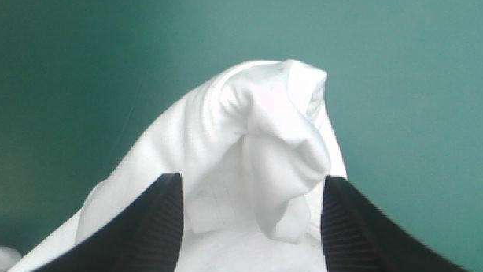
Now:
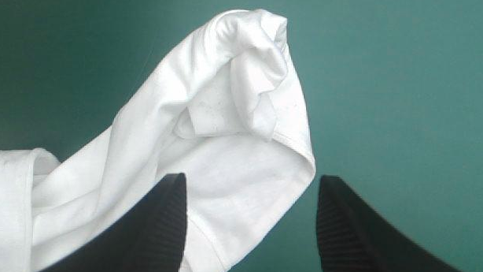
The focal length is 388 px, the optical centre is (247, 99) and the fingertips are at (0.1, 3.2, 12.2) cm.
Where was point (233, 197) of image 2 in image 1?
out of view
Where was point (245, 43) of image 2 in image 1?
[266, 130]
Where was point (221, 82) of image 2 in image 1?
[229, 164]
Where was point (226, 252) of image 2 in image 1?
out of view
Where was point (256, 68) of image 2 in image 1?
[281, 160]
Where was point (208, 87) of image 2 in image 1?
[209, 173]
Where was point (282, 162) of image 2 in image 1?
[316, 257]
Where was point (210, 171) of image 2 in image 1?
out of view
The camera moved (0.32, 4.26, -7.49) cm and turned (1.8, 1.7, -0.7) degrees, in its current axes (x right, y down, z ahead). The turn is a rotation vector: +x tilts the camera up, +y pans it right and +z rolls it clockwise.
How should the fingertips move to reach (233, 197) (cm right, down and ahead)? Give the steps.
Same point in image 1: out of view, so can't triangulate
Depth ≈ 26.7 cm
Right of the camera = (x − centre x) × depth ÷ focal length = (233 − 247) × 26.7 ÷ 388 = -1.0 cm
Down from the camera = (y − centre y) × depth ÷ focal length = (197 − 99) × 26.7 ÷ 388 = 6.7 cm
Offset = (right, down, depth) − fingertips = (-1.0, 6.7, 26.7) − (0.1, 3.2, 12.2) = (-1.1, 3.5, 14.5) cm
Between the fingers? no
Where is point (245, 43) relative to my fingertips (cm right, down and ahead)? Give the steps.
Same point in image 1: (266, 130)
Lens distortion: small
Without the rotation = (266, 130) rotated by (-1.8, -1.7, 0.7) degrees = (254, 142)
Shift in y = 142 − 43 = 99 px
Pixels from centre = 142 − 99 = 43 px
Depth = (focal length × move down − pixels from centre × move ahead) ÷ shift = (388 × 4.26 − 43 × (-7.49)) ÷ 99 = (1652.88 − (-322.07)) ÷ 99 = 1974.95 ÷ 99 = 19.9 cm
Right of the camera = (x − centre x) × depth ÷ focal length = (245 − 247) × 19.9 ÷ 388 = -0.1 cm
Down from the camera = (y − centre y) × depth ÷ focal length = (43 − 99) × 19.9 ÷ 388 = -2.9 cm
Offset = (right, down, depth) − fingertips = (-0.1, -2.9, 19.9) − (0.1, 3.2, 12.2) = (-0.2, -6.1, 7.7) cm
Between the fingers? no
